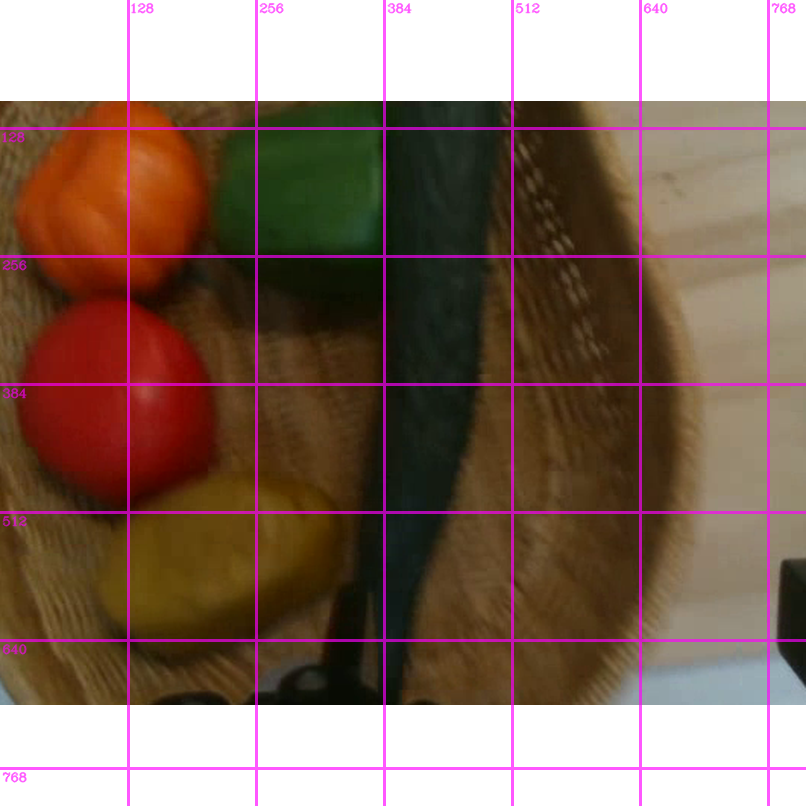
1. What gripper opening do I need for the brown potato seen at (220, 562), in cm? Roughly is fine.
6 cm
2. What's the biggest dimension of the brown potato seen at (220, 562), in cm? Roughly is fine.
9 cm
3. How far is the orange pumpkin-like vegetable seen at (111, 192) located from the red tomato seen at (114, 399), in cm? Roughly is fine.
8 cm
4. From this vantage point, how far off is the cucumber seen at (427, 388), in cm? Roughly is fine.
32 cm
